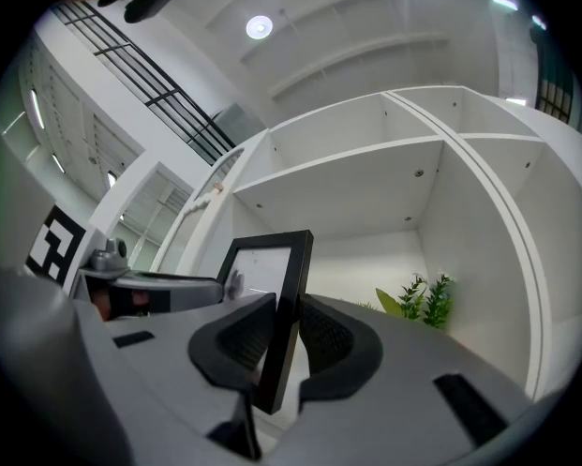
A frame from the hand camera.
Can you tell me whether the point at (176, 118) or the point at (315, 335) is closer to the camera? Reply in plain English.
It's the point at (315, 335).

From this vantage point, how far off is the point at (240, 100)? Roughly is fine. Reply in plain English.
238 cm, roughly.

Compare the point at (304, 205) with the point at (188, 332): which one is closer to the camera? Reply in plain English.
The point at (188, 332) is closer.

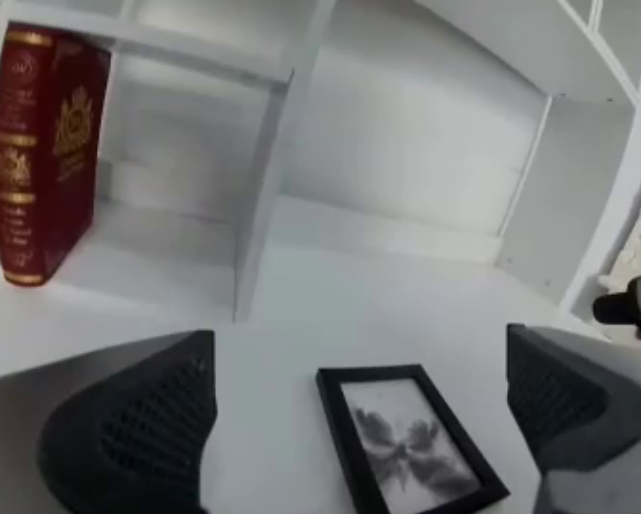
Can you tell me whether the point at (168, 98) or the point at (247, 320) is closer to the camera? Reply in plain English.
It's the point at (247, 320).

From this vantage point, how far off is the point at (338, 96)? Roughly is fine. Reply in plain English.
48 cm, roughly.

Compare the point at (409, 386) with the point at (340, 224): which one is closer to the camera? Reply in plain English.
The point at (409, 386) is closer.

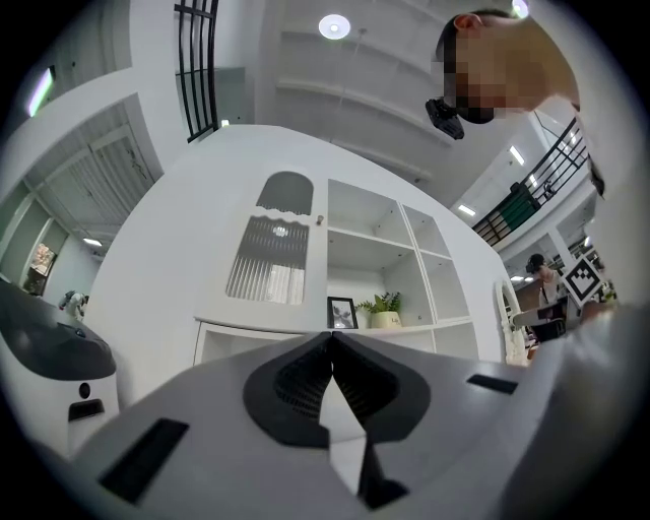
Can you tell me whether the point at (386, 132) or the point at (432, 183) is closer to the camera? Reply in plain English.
It's the point at (386, 132).

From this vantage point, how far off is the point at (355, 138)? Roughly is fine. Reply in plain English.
354 cm, roughly.

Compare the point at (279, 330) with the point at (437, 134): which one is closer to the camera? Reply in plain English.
The point at (279, 330) is closer.

